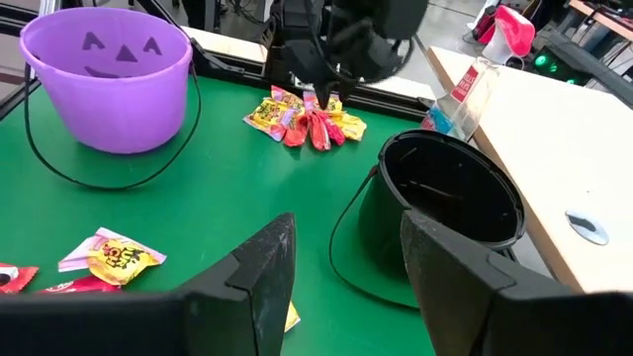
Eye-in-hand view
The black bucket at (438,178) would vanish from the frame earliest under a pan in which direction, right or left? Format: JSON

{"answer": "left"}

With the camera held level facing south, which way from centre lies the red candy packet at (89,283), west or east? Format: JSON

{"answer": "east"}

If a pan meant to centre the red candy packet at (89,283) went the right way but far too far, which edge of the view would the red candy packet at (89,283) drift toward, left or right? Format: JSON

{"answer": "right"}

